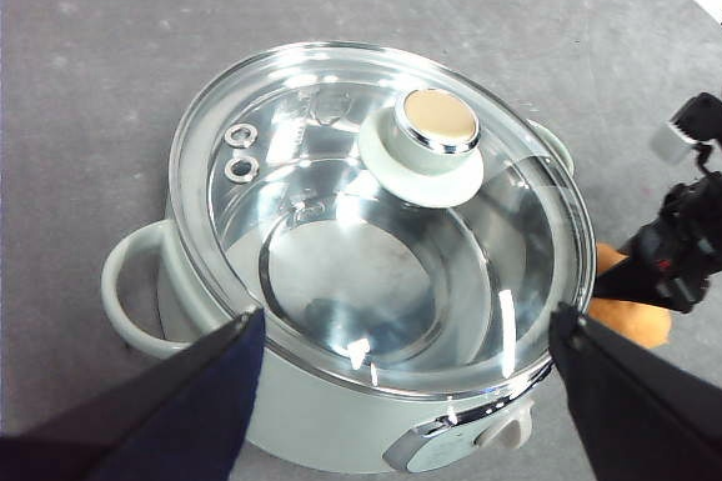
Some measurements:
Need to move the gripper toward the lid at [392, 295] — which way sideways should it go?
left
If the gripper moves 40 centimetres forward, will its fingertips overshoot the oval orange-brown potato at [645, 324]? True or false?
true
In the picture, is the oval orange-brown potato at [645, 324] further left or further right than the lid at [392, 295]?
right
